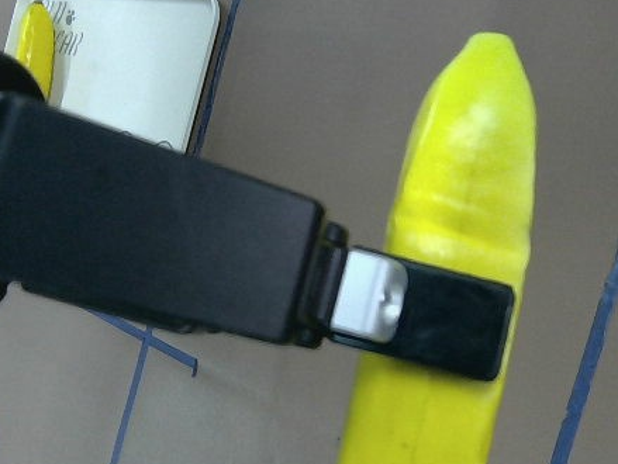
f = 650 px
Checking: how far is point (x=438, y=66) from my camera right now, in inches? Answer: 19.4in
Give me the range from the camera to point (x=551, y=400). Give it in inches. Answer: 16.3in
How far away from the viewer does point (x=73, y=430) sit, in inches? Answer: 27.6in
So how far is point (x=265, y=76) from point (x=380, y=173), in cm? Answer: 16.1cm
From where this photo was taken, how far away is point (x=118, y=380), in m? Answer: 0.668m
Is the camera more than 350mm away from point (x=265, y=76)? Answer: Yes
